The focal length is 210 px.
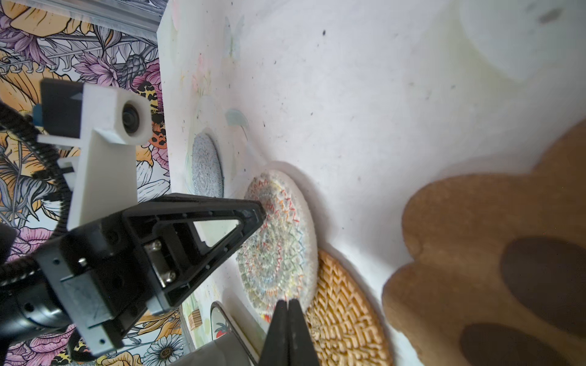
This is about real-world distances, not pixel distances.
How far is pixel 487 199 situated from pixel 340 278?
71 mm

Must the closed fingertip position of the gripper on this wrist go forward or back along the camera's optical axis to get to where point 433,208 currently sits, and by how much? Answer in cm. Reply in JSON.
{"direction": "back", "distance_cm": 2.2}

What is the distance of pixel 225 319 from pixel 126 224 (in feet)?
0.552

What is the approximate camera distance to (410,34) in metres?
0.077

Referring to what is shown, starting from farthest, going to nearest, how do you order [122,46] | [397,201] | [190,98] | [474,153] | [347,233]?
[122,46], [190,98], [347,233], [397,201], [474,153]

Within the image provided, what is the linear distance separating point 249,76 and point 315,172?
104 millimetres

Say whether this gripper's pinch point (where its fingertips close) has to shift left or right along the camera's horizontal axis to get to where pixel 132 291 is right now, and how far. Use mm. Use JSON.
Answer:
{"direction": "left", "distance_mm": 91}

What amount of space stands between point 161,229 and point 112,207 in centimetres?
3.7

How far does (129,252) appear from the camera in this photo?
123 mm

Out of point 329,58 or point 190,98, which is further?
point 190,98

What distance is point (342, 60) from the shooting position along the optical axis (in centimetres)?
10.1

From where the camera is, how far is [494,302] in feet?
0.204

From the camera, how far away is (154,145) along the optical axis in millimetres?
552

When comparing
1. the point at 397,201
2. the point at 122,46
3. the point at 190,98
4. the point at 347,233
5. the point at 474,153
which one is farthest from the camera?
the point at 122,46

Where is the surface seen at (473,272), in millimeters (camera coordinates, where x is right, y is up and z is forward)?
(60, -23, 65)

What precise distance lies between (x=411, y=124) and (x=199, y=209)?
125 millimetres

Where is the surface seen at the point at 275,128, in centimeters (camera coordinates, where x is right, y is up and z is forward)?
(-0.9, 4.5, 15.0)

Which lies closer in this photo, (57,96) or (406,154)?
(406,154)

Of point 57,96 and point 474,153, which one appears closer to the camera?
point 474,153

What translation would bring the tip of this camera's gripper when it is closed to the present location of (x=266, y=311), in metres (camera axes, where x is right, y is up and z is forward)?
(-0.013, -0.028, 0.053)

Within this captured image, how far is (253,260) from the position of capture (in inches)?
6.75

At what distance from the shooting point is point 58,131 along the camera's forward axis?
11.9 centimetres

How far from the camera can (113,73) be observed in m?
0.476

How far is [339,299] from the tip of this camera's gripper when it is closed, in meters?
0.035

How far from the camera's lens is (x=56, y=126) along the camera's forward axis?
119 mm

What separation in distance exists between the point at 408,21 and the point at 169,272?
0.562ft

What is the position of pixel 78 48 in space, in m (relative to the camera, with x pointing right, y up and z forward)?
(-0.442, 0.290, 0.436)
